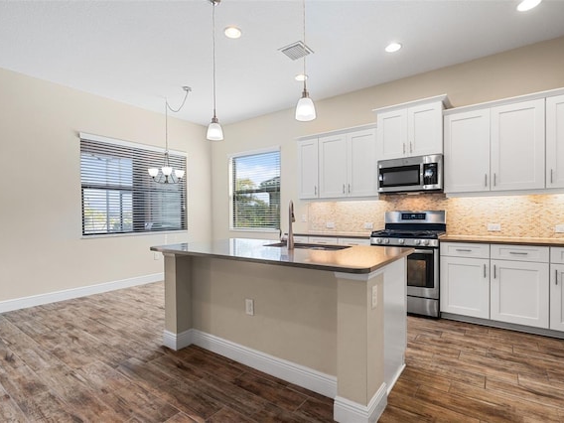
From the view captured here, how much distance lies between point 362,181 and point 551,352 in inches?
104

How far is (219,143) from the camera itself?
648 centimetres

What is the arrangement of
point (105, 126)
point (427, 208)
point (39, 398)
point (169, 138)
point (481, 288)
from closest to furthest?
point (39, 398)
point (481, 288)
point (427, 208)
point (105, 126)
point (169, 138)

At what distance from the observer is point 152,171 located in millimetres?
4675

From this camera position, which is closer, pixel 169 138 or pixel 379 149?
pixel 379 149

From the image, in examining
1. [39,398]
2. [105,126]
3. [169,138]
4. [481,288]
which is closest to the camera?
[39,398]

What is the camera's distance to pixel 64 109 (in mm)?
4438

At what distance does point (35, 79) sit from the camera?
4.15m

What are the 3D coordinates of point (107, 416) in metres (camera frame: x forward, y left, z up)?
(1.87, 1.07, -1.26)

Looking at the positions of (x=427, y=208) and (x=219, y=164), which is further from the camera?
(x=219, y=164)

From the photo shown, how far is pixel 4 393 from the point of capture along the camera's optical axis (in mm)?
2141

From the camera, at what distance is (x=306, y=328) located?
2.11m

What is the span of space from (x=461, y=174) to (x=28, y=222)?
558cm

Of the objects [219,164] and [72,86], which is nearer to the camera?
[72,86]

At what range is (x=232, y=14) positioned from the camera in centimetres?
282

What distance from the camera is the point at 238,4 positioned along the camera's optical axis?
2678 mm

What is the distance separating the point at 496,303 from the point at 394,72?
9.99 ft

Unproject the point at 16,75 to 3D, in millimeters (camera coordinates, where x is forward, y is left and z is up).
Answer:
(3998, 3462, 1769)

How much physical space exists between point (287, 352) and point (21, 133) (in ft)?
14.6

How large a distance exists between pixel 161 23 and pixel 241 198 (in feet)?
11.9

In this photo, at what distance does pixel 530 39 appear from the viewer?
3.19 m

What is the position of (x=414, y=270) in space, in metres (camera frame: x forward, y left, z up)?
(3.51, -1.57, -0.70)

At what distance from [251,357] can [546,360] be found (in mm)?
2412
